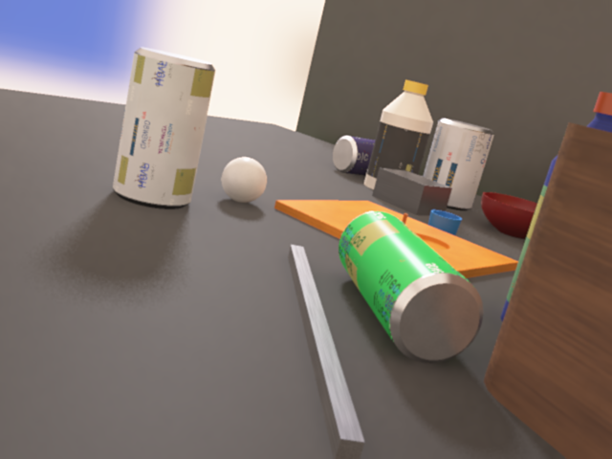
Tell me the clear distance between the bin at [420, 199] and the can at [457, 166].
38mm
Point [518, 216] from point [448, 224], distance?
107mm
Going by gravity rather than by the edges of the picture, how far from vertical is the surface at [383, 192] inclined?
0 degrees
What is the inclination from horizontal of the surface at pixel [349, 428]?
0 degrees
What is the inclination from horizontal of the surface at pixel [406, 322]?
90 degrees
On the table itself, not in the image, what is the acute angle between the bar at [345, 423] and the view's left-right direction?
84 degrees
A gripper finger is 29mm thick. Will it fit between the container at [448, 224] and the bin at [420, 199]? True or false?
True
